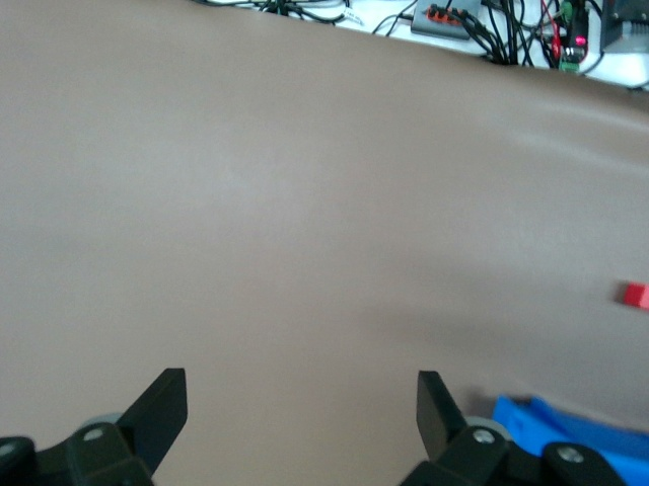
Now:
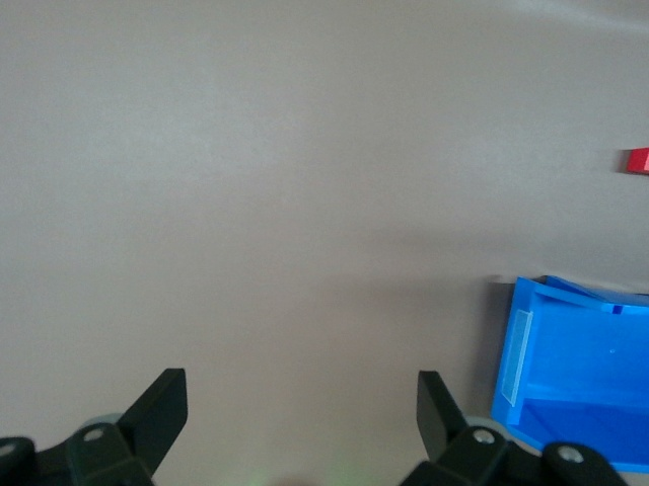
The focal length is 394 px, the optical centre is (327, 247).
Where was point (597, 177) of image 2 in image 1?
[592, 304]
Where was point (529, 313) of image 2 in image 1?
hidden
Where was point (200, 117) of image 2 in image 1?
[213, 197]
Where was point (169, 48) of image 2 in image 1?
[196, 132]
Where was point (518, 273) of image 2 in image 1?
[502, 390]
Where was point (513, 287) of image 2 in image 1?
[496, 401]
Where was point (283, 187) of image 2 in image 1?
[280, 272]
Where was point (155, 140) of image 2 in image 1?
[169, 212]
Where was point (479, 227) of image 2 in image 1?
[467, 337]
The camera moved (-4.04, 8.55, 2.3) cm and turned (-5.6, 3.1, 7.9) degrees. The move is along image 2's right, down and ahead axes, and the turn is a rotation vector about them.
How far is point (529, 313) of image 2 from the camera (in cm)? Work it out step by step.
Same point in image 1: hidden, so can't triangulate
Depth: about 58.7 cm
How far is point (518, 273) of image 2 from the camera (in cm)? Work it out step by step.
Same point in image 1: (502, 390)
Lens distortion: small
With the camera's turn undone = (502, 390) rotated by (5.6, -3.1, -7.9) degrees = (487, 323)
Shift in y = 323 - 273 = 50 px
Pixels from centre = 323 - 247 = 76 px
Depth = (focal length * move down - pixels from centre * move ahead) / shift = (394 * 8.55 - 76 * 2.3) / 50 = (3368.7 - 174.8) / 50 = 3193.9 / 50 = 63.9 cm
